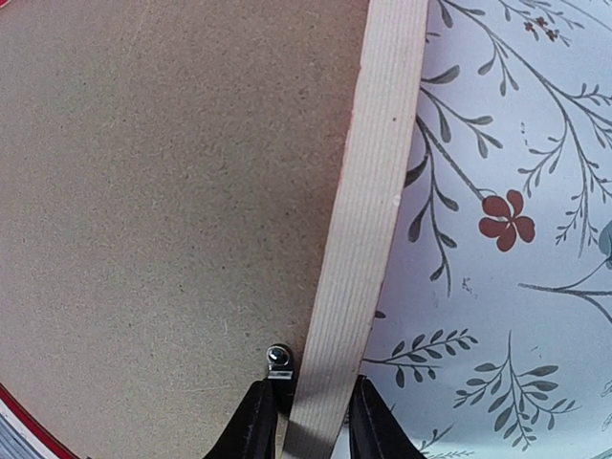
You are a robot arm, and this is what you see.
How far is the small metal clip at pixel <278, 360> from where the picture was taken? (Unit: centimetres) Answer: 9.6 centimetres
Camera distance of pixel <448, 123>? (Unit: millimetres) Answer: 87 millimetres
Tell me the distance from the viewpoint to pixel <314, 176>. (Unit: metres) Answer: 0.091 metres
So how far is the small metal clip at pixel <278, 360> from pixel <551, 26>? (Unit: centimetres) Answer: 14.4 centimetres
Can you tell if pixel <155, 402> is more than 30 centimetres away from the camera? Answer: Nope
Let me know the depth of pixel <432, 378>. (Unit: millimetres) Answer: 94 millimetres
